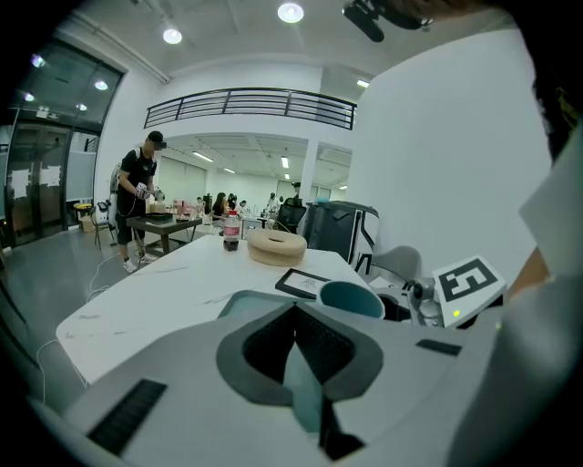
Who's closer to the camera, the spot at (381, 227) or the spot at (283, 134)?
The spot at (381, 227).
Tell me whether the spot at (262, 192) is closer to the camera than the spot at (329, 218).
No.
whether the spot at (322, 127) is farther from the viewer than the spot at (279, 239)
Yes.
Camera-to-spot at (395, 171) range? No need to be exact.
125 cm.
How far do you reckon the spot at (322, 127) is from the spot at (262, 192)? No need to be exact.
321 cm.
